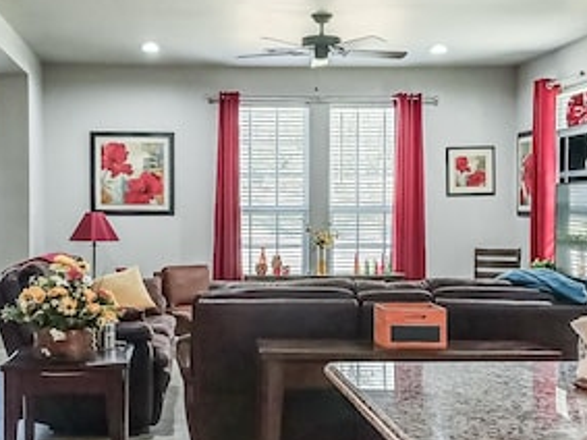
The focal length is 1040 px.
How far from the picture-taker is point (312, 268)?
10.2 meters

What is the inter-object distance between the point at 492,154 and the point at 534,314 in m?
5.75

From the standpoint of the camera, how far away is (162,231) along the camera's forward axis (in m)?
10.1

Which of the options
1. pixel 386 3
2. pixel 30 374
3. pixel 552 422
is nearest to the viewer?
pixel 552 422

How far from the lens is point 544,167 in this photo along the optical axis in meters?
9.05

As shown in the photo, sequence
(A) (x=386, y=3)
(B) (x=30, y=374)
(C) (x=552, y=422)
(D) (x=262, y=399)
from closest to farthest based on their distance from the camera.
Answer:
(C) (x=552, y=422)
(D) (x=262, y=399)
(B) (x=30, y=374)
(A) (x=386, y=3)

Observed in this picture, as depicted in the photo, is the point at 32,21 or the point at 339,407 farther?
the point at 32,21

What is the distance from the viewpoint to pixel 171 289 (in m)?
8.92

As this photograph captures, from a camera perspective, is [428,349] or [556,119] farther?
[556,119]

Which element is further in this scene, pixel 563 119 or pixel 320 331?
pixel 563 119

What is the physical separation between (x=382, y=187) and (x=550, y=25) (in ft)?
8.90

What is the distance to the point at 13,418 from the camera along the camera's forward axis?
4.75 meters

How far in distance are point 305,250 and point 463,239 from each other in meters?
1.57

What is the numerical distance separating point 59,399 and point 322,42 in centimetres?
319

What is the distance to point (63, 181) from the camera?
1000cm

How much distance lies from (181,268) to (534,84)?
357 centimetres

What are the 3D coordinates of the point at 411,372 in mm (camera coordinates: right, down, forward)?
(287, 370, 2513)

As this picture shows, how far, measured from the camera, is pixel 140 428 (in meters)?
5.91

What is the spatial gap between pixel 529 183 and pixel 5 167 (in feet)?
15.1

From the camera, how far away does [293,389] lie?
180 inches

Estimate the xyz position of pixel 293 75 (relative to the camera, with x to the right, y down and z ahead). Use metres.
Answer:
(0.00, -1.39, 10.16)

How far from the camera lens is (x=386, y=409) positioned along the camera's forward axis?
80.3 inches

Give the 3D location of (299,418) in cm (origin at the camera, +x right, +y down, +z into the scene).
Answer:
(3, 90, 471)
